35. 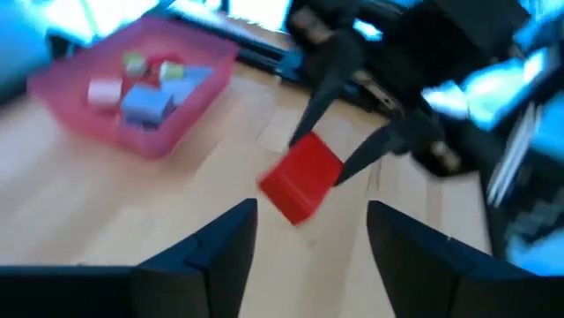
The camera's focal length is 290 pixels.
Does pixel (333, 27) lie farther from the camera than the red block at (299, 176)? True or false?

True

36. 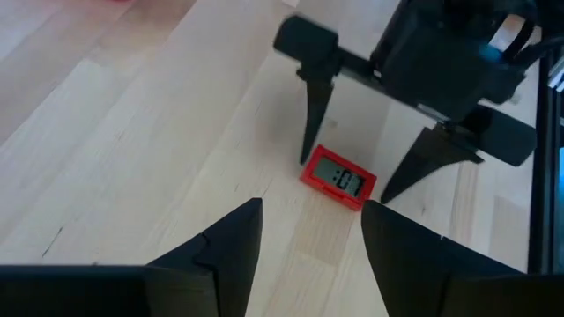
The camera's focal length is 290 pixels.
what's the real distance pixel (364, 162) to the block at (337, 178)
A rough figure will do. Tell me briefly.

roughly 4 centimeters

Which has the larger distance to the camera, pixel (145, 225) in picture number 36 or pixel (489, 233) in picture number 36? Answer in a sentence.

I'd go with pixel (489, 233) in picture number 36.

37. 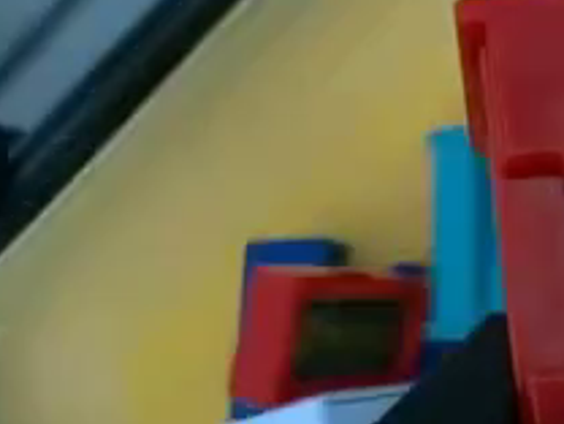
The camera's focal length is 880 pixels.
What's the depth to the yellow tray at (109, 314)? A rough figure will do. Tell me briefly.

Close to 37 centimeters.

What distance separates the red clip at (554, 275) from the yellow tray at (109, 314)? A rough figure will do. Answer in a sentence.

That's roughly 31 centimeters.

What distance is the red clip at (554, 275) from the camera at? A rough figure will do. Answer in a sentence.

The depth is 8 centimeters.

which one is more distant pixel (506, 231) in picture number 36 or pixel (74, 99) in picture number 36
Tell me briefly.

Pixel (506, 231) in picture number 36, I'd say.

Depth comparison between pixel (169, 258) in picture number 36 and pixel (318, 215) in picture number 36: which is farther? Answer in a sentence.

Pixel (318, 215) in picture number 36, it's more distant.

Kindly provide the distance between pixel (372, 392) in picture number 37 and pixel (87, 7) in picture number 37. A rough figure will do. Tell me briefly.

Best guess: 179 centimeters.

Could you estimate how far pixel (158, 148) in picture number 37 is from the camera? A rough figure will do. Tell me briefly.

Roughly 31 centimeters from the viewpoint.

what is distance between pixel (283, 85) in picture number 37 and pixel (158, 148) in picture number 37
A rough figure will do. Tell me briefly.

5 centimeters or so.

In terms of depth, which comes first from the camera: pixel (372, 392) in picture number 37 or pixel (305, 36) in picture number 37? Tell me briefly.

Pixel (372, 392) in picture number 37, it seems.

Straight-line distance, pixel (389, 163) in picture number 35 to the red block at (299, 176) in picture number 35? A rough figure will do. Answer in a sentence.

That's roughly 36 centimeters.

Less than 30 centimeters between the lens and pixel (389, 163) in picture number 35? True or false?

False

